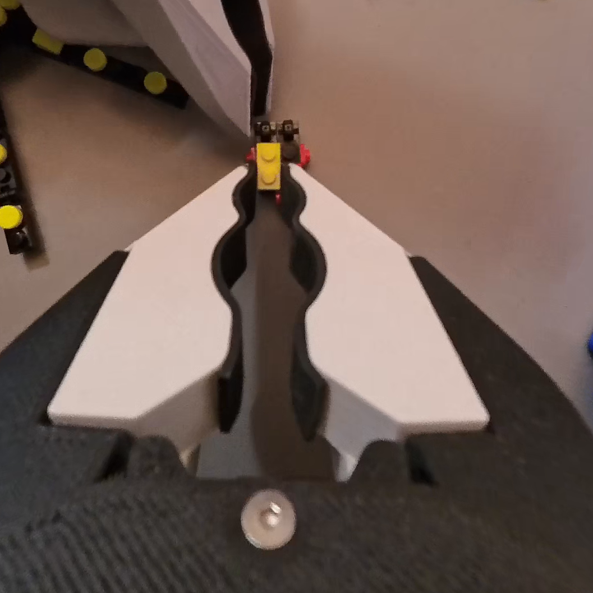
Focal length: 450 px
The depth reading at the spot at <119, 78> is 15.0 cm.
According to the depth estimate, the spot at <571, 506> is 6.3 cm from the camera.
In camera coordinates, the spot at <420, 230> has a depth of 16.7 cm.
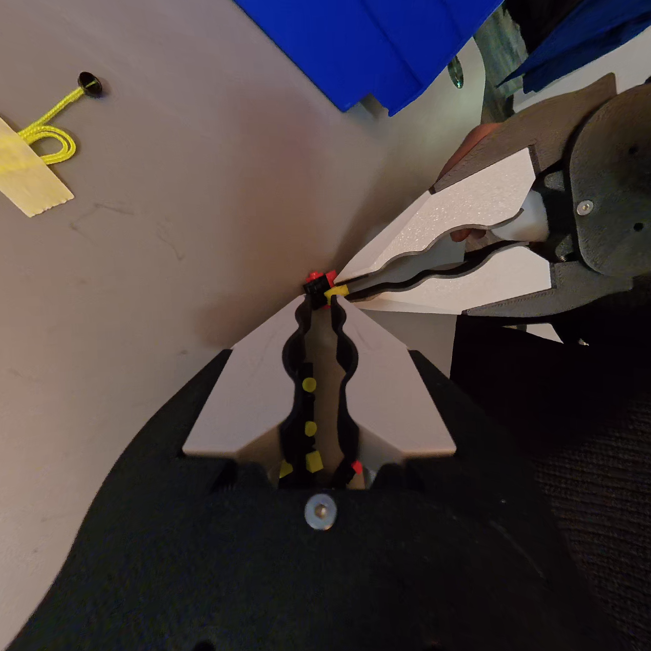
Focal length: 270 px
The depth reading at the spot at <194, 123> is 12.7 cm.
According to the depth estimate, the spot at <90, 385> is 10.1 cm from the camera.
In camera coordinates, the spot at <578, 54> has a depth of 129.7 cm.
